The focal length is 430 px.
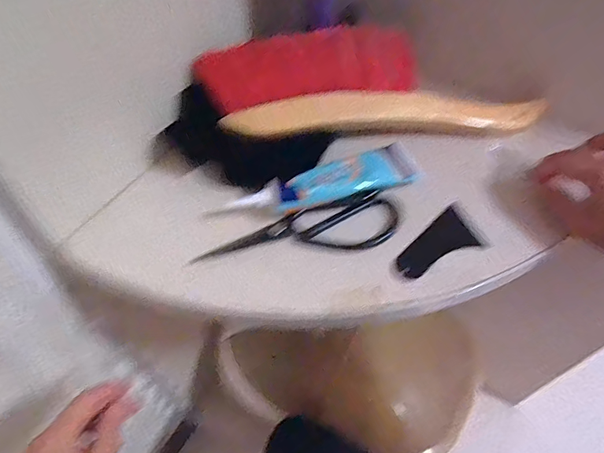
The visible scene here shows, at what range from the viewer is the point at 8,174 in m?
0.350

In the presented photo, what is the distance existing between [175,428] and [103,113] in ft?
2.049

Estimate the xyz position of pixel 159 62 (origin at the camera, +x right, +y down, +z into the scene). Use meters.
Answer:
(-0.143, -0.165, 0.430)

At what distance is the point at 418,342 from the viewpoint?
2.425 ft

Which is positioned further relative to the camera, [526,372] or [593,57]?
[526,372]

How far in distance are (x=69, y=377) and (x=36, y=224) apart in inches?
9.78

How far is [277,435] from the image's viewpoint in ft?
1.892

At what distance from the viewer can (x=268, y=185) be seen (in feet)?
1.294

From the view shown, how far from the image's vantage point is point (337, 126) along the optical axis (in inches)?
17.22

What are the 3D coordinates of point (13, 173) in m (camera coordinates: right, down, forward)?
(-0.240, -0.044, 0.354)

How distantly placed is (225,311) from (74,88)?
0.251 m

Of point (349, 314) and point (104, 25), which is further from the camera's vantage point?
point (104, 25)

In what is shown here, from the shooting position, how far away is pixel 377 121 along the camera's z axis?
432mm

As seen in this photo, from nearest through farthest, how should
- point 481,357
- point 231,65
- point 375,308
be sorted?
1. point 375,308
2. point 231,65
3. point 481,357

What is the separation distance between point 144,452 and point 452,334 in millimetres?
581

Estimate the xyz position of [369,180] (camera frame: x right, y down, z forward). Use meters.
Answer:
(0.065, -0.045, 0.415)

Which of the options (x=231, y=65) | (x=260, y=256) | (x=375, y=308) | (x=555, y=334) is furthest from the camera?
(x=555, y=334)

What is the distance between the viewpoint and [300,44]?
1.449 ft

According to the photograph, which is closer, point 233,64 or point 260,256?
point 260,256

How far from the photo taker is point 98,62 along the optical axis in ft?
1.323

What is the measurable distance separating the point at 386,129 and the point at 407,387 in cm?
47.5

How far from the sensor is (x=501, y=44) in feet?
1.646

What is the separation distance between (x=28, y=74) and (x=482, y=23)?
0.489 metres
